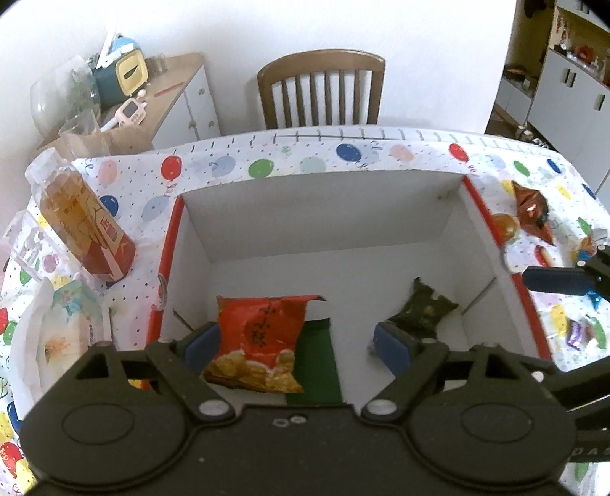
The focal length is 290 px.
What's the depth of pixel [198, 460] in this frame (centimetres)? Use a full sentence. The depth of pixel [198, 460] is 4.3 centimetres.
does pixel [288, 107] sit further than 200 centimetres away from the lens no
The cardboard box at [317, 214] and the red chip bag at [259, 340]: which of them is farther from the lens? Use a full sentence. Comparing how far the cardboard box at [317, 214] and the red chip bag at [259, 340] are from the camera, the farther is the cardboard box.
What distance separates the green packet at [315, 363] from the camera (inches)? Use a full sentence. The green packet at [315, 363] has a depth from the camera of 9.2 inches.
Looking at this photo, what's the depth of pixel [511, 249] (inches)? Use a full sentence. The camera is separated from pixel [511, 249] by 11.8 inches.
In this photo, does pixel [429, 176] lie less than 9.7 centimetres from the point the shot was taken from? no
